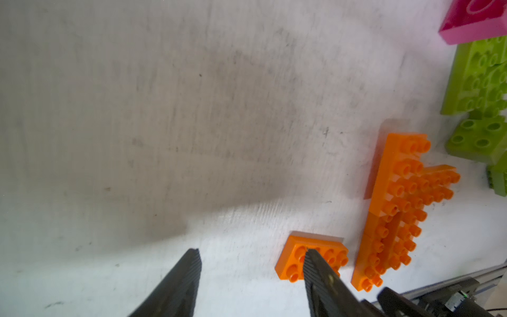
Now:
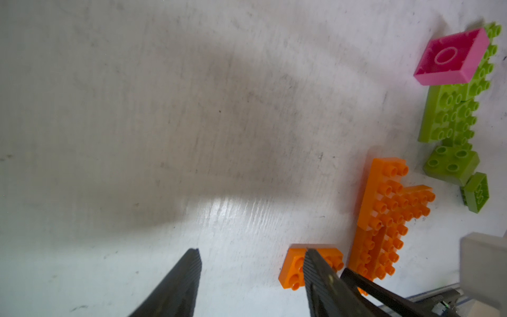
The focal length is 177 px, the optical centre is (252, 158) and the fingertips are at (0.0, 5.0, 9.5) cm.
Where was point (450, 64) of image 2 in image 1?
[486, 12]
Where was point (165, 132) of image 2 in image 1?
[133, 101]
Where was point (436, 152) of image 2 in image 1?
[461, 127]
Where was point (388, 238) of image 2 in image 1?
[404, 224]
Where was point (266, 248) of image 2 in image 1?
[265, 238]
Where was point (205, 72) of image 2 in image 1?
[178, 24]
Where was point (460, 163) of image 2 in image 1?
[491, 137]
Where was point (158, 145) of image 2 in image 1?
[126, 118]
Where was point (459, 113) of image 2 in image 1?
[492, 79]
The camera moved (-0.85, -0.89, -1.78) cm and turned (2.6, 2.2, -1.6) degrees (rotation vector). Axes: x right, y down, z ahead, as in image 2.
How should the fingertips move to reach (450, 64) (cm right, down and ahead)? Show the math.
Same point in image 1: (486, 12)
Lens distortion: small
Corrected for the turn = (486, 12) rotated by (-2.6, -2.2, 1.6) degrees = (465, 37)
Shift in y = 37 − 64 = -27 px
Pixels from centre = 37 − 158 = -121 px
Depth = (focal length × move down − pixels from centre × move ahead) ÷ shift = (177 × (-0.89) − (-121) × (-1.78)) ÷ (-27) = (-157.53 − 215.38) ÷ (-27) = -372.91 ÷ (-27) = 13.8 cm
Right of the camera ≈ 15.4 cm
Down from the camera ≈ -6.8 cm
Offset = (right, down, depth) − fingertips = (15.4, -6.8, 13.8) − (0.0, 5.0, 9.5) = (15.4, -11.8, 4.3) cm
Between the fingers? no
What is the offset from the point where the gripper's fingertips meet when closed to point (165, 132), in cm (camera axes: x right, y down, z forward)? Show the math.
Same point in image 1: (133, 101)
Lens distortion: small
Corrected for the turn = (133, 101) rotated by (-2.6, -2.2, 1.6) degrees = (126, 105)
Shift in x = 126 − 165 = -39 px
Pixels from centre = 126 − 252 = -126 px
Depth = (focal length × move right − pixels from centre × move ahead) ÷ shift = (177 × (-0.85) − (-126) × (-1.78)) ÷ (-39) = (-150.45 − 224.28) ÷ (-39) = -374.73 ÷ (-39) = 9.6 cm
Right of the camera = (x − centre x) × depth ÷ focal length = (165 − 252) × 9.6 ÷ 177 = -4.7 cm
Down from the camera = (y − centre y) × depth ÷ focal length = (132 − 158) × 9.6 ÷ 177 = -1.4 cm
Offset = (right, down, depth) − fingertips = (-4.7, -1.4, 9.6) − (0.0, 5.0, 9.5) = (-4.7, -6.4, 0.1) cm
Between the fingers? no
